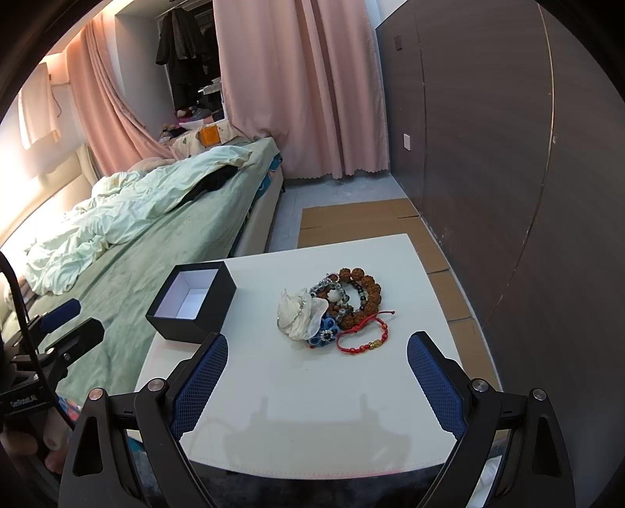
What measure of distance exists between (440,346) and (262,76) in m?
1.647

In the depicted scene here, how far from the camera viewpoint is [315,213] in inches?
54.80

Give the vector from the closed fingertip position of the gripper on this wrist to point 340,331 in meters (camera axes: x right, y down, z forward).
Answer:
(0.029, 0.039, 0.155)

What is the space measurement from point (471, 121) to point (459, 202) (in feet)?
1.021

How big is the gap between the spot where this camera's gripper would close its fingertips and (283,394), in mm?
152

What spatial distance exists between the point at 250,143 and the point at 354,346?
1.491 m

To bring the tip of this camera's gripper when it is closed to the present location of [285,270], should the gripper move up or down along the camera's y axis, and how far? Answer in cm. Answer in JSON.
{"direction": "up", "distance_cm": 3.4}

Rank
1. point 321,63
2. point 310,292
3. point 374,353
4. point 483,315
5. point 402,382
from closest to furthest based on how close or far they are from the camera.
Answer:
point 402,382 → point 374,353 → point 310,292 → point 483,315 → point 321,63

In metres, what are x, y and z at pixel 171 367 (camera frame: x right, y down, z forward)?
(-0.203, 0.138, 0.274)

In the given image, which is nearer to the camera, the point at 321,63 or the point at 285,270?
the point at 285,270

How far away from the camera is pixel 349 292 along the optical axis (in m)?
0.333

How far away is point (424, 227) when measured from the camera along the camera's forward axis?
1121mm

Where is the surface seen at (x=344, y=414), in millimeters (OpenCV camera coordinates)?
(29, 146, 210)

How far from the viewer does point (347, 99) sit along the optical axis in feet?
4.119

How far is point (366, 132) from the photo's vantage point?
1.406 m

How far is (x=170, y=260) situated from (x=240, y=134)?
1.217 m

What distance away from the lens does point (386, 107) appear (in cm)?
135.5

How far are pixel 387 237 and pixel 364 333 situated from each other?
0.194 metres

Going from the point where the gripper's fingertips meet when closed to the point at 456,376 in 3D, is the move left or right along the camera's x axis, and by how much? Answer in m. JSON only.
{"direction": "right", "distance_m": 0.049}

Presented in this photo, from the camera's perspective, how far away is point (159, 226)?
0.644 meters

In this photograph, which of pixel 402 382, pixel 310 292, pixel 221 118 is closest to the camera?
pixel 402 382

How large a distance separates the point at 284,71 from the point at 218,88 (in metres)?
0.557

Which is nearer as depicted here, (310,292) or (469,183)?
(310,292)

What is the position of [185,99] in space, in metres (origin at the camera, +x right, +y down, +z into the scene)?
(-1.197, -1.553, 1.560)

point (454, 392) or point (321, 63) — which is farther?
point (321, 63)

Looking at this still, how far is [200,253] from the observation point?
0.519m

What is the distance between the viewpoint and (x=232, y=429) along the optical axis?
208 millimetres
